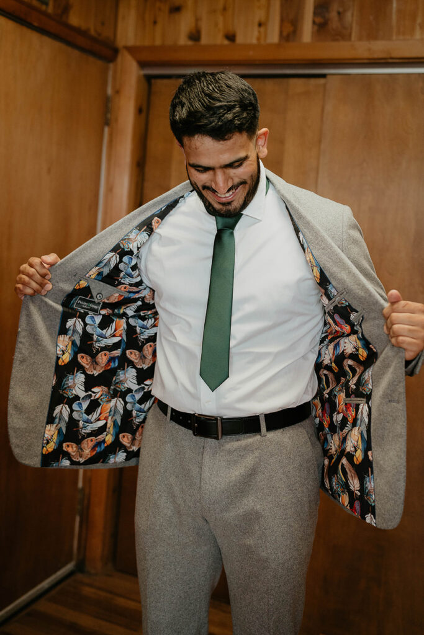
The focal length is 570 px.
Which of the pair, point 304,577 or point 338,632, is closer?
point 304,577

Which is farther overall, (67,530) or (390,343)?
(67,530)

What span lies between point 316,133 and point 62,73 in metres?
1.02

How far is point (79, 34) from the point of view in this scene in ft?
7.34

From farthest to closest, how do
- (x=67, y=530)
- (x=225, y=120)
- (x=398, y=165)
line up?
(x=67, y=530) → (x=398, y=165) → (x=225, y=120)

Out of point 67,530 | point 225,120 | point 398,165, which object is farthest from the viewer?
point 67,530

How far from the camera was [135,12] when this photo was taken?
2396 millimetres

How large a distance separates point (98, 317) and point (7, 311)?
655 millimetres

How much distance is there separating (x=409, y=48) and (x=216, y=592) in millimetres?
2310

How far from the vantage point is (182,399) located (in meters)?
1.40

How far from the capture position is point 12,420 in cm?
159

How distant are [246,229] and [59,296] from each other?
0.55 m

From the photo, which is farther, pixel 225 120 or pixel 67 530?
pixel 67 530

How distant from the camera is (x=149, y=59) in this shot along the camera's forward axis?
2387 mm

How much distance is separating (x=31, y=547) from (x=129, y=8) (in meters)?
2.29

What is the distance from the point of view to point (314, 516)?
1.41 m

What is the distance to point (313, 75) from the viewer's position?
7.33 feet

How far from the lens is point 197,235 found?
1464 mm

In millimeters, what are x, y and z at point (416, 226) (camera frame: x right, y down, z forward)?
(767, -340, 2141)

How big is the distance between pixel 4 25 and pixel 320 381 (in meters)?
1.59

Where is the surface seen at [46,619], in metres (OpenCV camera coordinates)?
(-0.66, 1.20, 2.28)

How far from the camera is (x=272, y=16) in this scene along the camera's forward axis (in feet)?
7.24

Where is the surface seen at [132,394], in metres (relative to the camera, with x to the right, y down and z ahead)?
(-0.23, 0.23, 1.69)
